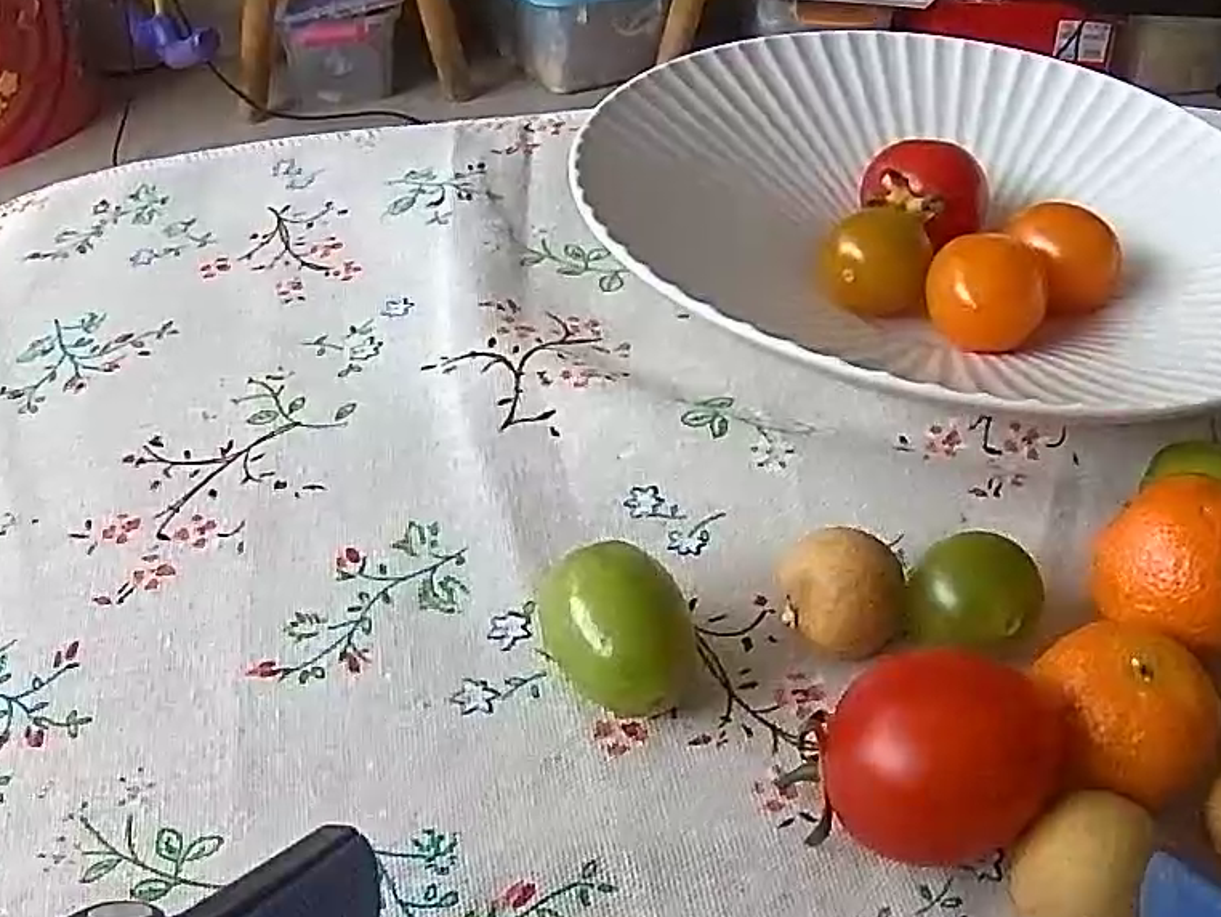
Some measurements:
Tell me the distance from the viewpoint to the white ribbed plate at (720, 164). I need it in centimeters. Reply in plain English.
From the lens, the white ribbed plate at (720, 164) is about 32.6 centimetres away.

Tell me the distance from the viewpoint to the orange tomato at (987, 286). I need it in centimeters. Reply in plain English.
From the lens, the orange tomato at (987, 286) is about 28.2 centimetres away.

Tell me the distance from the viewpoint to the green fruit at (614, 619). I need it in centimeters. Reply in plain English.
From the lens, the green fruit at (614, 619) is about 21.2 centimetres away.

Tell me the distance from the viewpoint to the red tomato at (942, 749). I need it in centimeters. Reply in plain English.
From the lens, the red tomato at (942, 749) is about 18.5 centimetres away.

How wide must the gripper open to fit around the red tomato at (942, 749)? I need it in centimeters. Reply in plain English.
The true width of the red tomato at (942, 749) is 3.9 centimetres.

